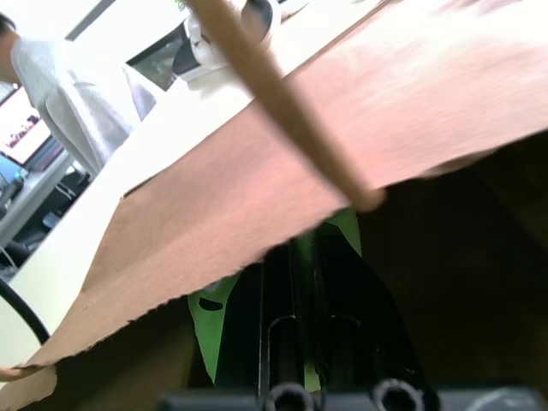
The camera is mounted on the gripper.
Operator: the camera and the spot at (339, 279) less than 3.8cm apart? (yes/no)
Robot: no
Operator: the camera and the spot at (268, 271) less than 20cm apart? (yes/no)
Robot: yes
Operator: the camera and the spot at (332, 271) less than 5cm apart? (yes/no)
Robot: no
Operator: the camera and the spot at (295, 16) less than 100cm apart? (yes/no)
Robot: yes
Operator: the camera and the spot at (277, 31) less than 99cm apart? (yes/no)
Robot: yes
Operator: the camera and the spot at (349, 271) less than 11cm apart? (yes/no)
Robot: yes
